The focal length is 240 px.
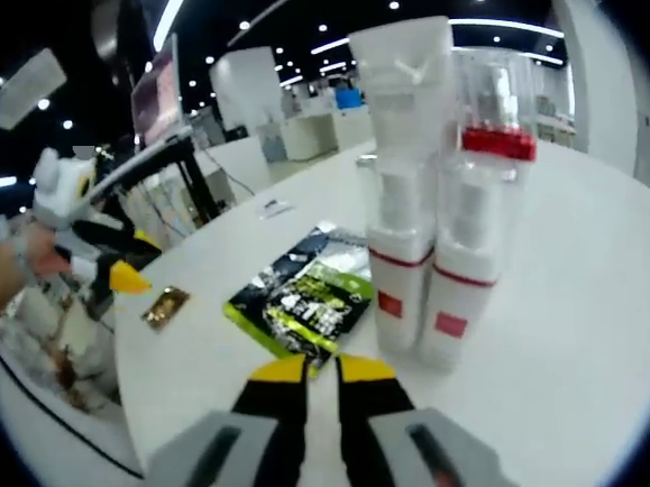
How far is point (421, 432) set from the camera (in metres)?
0.049

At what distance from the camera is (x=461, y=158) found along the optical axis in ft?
0.253

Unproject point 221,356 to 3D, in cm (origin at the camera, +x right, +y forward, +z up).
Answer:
(-8.7, 16.7, -9.4)

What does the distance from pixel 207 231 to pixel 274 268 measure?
0.703 feet

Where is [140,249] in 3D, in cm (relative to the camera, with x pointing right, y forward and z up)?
(-23.3, 23.1, -0.5)

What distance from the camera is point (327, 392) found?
0.130 meters

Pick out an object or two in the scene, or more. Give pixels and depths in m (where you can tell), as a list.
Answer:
- gold sachet (166,308): 0.229 m
- white table (593,321)
- tall white tube (404,153)

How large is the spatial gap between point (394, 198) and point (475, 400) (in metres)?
0.130

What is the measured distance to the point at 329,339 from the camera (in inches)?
6.32

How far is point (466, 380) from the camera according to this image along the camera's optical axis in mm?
110

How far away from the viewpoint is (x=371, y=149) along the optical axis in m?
0.589

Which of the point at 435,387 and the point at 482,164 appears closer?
the point at 482,164

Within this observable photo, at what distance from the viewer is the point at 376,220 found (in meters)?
0.095

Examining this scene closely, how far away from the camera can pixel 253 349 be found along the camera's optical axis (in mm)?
169

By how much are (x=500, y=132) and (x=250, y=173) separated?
7.037 ft

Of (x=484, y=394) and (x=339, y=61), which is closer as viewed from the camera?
(x=484, y=394)

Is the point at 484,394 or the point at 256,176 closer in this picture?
the point at 484,394

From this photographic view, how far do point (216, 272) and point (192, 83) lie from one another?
4.851 metres
